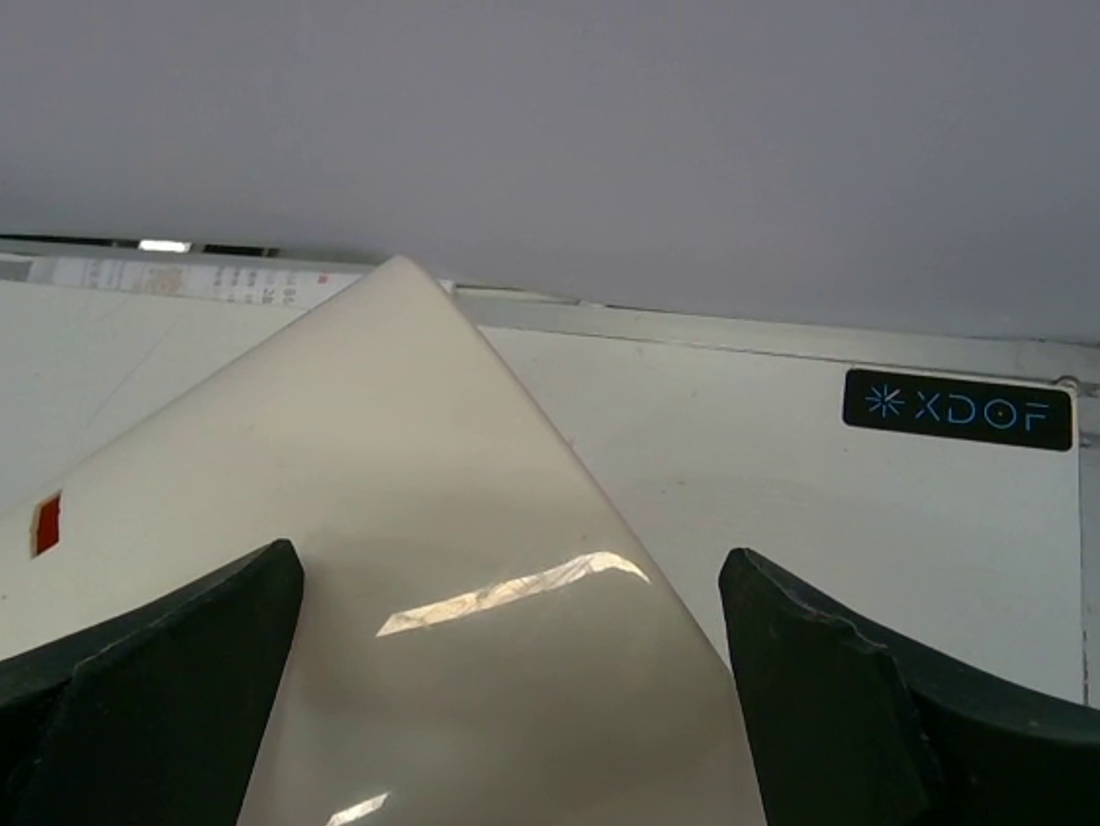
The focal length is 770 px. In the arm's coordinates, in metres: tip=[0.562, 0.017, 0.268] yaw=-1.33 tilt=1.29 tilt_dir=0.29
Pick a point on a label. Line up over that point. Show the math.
Label: at (1018, 415)
Spot straight below the gripper: (510, 566)
Error right in the picture ~ 0.215 m
Error up in the picture ~ 0.144 m
Picture right, in the arm's axes = (cos(yaw), sin(yaw)) = (cos(-1.33), sin(-1.33)) = (0.238, -0.971)
Picture up, in the arm's axes = (-sin(yaw), cos(yaw)) = (0.971, 0.238)
Move = error right * picture right + error up * picture up = 0.215 * (0.238, -0.971) + 0.144 * (0.971, 0.238) = (0.191, -0.174) m
Target = tip + move = (0.562, 0.017) + (0.191, -0.174) = (0.753, -0.157) m
Length of the move = sqrt(0.191**2 + (-0.174)**2) = 0.258 m
Already lined up (within 0.02 m)? 0.258 >= 0.02, so no
